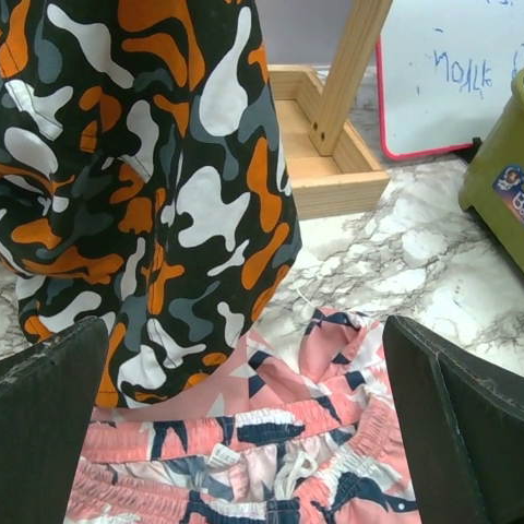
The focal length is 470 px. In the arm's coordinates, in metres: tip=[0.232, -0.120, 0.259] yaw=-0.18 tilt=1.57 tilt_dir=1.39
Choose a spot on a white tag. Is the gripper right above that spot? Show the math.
White tag: at (223, 459)
Where the gripper would land: (184, 499)
Error right in the picture ≈ 0.026 m
Error up in the picture ≈ 0.031 m
Picture right, in the arm's axes = (cos(yaw), sin(yaw)) = (cos(-0.18), sin(-0.18)) = (0.984, -0.179)
Picture up, in the arm's axes = (-sin(yaw), cos(yaw)) = (0.179, 0.984)
Move = error right * picture right + error up * picture up = 0.026 * (0.984, -0.179) + 0.031 * (0.179, 0.984) = (0.031, 0.026) m
Target = tip + move = (0.232, -0.120) + (0.031, 0.026) = (0.263, -0.094) m
Distance to move = sqrt(0.031^2 + 0.026^2) = 0.040 m
Lined up (within 0.02 m)? 0.040 >= 0.02, so no
